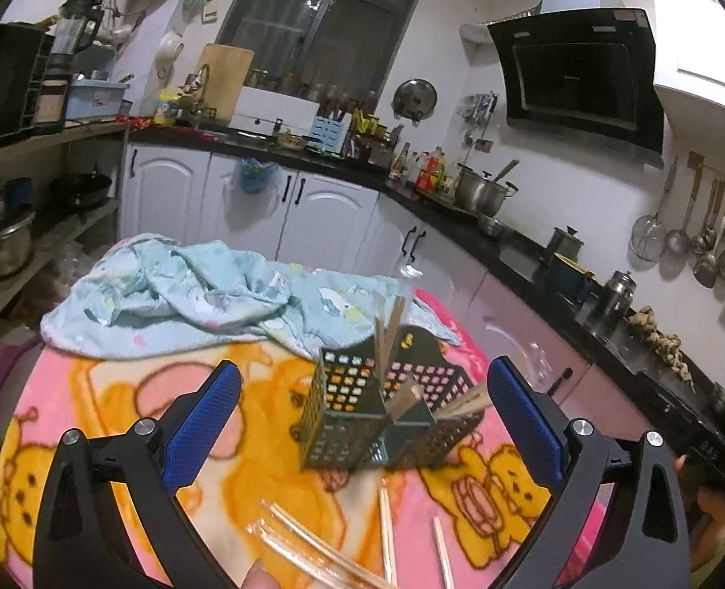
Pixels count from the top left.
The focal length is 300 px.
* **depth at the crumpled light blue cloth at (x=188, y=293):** 0.42 meters.
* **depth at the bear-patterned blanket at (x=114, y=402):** 0.25 meters.
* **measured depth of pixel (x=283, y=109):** 1.54 meters.
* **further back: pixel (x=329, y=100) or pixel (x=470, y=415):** Pixel (x=329, y=100).
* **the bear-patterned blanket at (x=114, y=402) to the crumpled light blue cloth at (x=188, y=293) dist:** 0.22 meters.
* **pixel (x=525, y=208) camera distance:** 1.27 meters.
